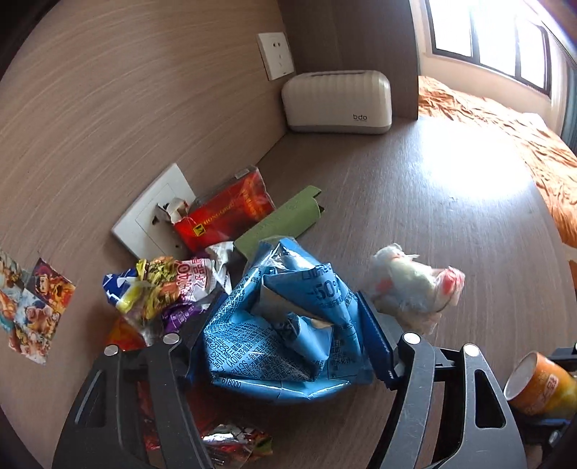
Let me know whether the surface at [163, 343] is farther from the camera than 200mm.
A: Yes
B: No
B
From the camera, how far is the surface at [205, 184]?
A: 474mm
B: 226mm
B
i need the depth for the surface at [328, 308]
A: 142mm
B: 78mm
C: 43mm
B
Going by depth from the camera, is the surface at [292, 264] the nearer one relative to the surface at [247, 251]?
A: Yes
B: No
A
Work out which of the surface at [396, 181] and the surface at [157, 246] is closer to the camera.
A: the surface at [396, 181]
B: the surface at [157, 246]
B
